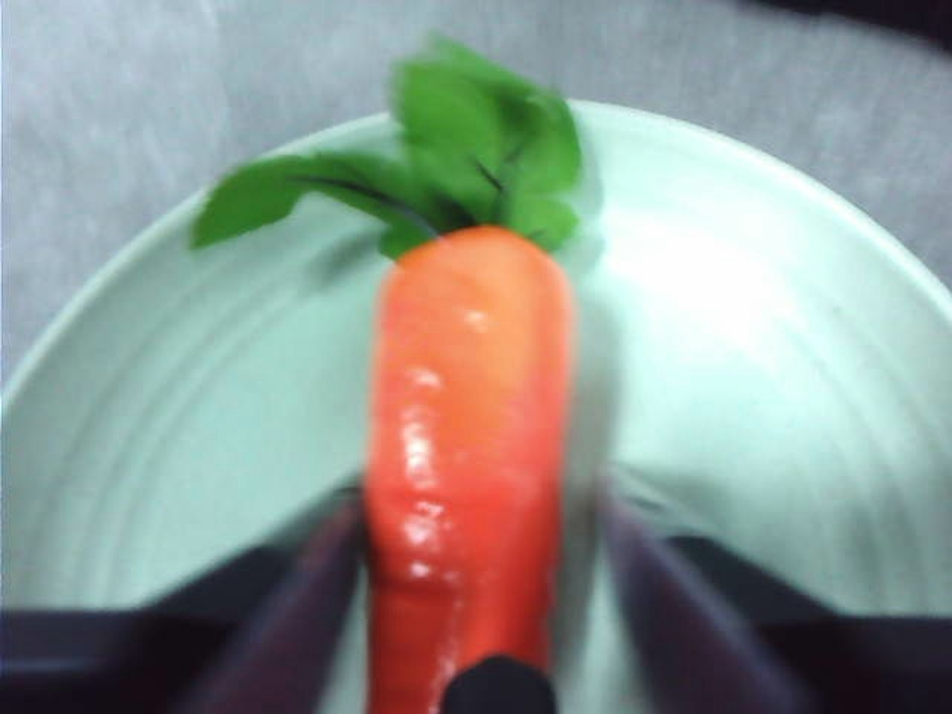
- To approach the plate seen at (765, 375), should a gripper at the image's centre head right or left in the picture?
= right
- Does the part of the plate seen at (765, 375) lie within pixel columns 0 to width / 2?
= no
